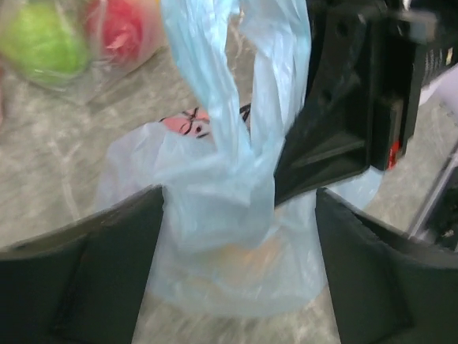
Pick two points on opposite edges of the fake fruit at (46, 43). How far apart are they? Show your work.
Actual size ≈ 6.7 cm
Edge pixels: (20, 71), (69, 21)
Size in pixels = sqrt((69 - 20)^2 + (71 - 21)^2) = 70 px
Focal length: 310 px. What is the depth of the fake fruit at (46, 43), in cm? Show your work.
Distance from the camera = focal length * actual size / size in pixels = 310 * 6.7 / 70 = 29.7 cm
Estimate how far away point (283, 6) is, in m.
0.155
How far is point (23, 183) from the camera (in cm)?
28.7
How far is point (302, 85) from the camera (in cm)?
16.6
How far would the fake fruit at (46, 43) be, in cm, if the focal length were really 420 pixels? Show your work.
Distance from the camera = focal length * actual size / size in pixels = 420 * 6.7 / 70 = 40.2 cm
